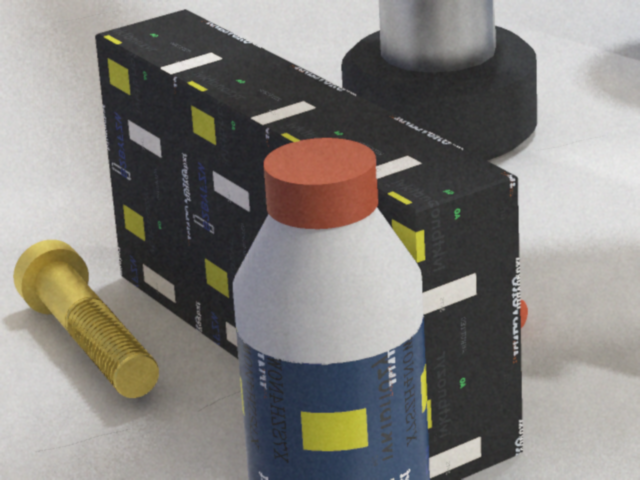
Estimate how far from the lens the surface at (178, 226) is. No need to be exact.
~74 centimetres
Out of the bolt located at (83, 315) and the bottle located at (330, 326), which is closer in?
The bottle
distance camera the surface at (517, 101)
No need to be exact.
~86 centimetres
